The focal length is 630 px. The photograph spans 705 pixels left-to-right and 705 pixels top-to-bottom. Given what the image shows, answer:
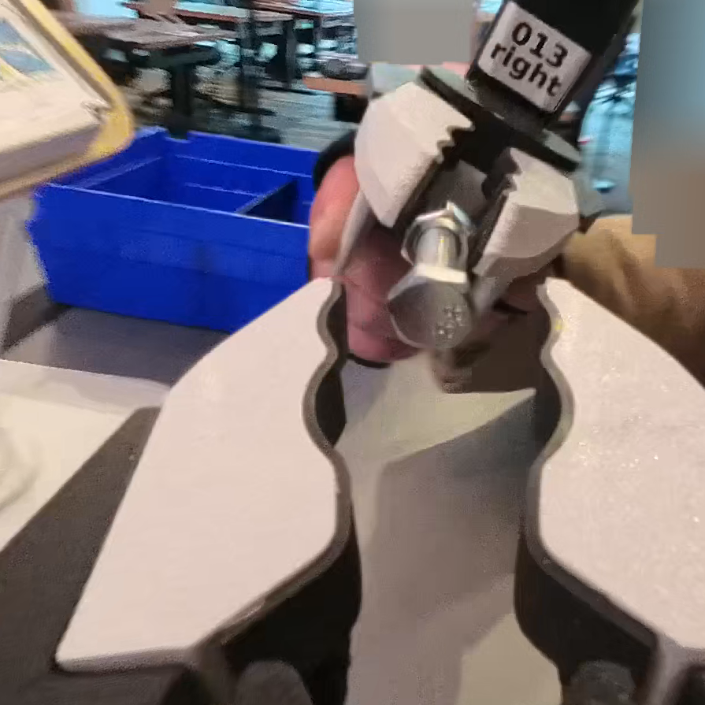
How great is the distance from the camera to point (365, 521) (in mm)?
342

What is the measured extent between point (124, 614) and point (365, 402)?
1.210 feet

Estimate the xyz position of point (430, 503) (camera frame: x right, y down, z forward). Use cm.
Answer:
(4.6, 8.4, 35.4)

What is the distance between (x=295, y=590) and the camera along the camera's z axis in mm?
69

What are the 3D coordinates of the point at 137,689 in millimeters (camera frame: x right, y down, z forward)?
(-19, 31, 63)

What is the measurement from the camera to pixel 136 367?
0.47 m

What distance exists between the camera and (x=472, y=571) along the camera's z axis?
31.4 centimetres

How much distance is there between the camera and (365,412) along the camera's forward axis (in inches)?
16.88

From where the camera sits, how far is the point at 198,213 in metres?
0.45

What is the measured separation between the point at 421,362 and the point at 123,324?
23.1cm

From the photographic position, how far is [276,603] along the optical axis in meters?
0.07

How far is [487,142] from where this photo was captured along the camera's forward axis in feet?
0.75

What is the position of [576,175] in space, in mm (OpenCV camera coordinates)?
(87, -69, 234)

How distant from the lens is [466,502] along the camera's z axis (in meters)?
0.36
